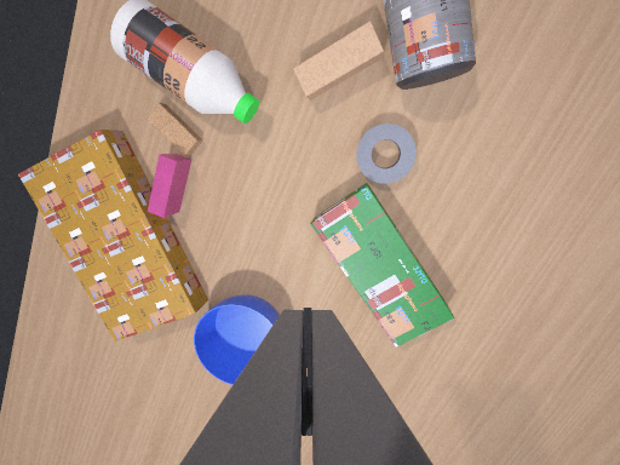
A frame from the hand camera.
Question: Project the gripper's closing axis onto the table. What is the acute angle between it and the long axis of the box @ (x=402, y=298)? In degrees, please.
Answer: 55 deg.

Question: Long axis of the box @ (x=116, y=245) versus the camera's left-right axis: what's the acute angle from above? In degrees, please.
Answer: 67 deg.

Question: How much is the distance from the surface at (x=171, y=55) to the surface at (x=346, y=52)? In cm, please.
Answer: 17.6 cm.

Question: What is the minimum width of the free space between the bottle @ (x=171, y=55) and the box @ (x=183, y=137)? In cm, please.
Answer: 2.5 cm.

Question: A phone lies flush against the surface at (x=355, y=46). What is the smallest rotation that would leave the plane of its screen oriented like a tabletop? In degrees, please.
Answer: 0 deg.

